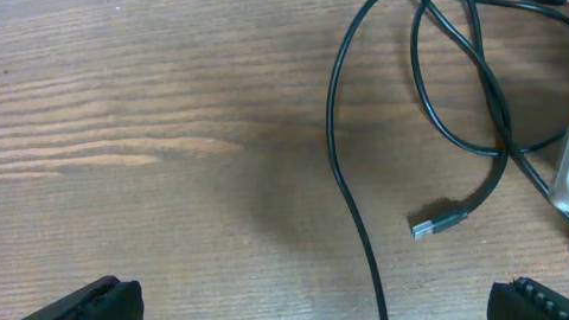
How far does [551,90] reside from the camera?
24.4cm

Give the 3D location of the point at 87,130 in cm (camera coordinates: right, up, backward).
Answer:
(-14.6, 2.2, -30.0)

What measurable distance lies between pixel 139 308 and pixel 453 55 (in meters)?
0.253

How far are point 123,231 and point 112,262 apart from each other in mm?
21

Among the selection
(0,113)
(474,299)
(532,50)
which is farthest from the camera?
(0,113)

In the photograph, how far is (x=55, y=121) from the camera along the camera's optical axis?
0.307 meters

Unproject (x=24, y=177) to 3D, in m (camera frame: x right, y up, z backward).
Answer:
(-0.191, -0.013, -0.299)

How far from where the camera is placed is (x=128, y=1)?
0.325m

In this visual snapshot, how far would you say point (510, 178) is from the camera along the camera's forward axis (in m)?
0.235

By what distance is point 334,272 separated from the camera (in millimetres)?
240

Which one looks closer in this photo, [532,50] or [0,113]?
[532,50]

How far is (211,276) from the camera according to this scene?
0.834 ft

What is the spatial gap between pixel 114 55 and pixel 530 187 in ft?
1.039

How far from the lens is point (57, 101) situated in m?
0.312

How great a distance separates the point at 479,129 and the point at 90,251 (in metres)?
0.277

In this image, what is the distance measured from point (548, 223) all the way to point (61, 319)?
0.834 ft

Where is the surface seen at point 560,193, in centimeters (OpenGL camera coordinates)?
(10.2, -1.3, -13.4)

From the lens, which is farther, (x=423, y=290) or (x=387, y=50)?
(x=387, y=50)

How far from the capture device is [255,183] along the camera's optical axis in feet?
0.870

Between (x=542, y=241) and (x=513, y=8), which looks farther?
(x=513, y=8)

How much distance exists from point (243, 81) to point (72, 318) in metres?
0.230

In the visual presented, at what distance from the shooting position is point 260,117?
10.91 inches

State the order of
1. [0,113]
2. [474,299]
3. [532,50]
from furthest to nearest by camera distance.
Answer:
1. [0,113]
2. [532,50]
3. [474,299]
